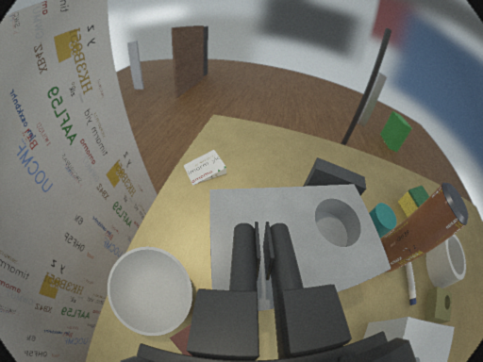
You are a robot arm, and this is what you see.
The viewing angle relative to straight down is 41 deg.
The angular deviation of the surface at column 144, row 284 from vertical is 90 deg.
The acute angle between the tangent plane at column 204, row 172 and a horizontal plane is 13 deg.
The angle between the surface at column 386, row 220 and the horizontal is 1 deg.
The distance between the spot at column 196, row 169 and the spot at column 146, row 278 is 16 cm.
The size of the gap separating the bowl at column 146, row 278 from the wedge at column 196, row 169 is 11 cm.
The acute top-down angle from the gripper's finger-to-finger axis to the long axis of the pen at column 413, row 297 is 82 deg.
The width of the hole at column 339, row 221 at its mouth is 5 cm.
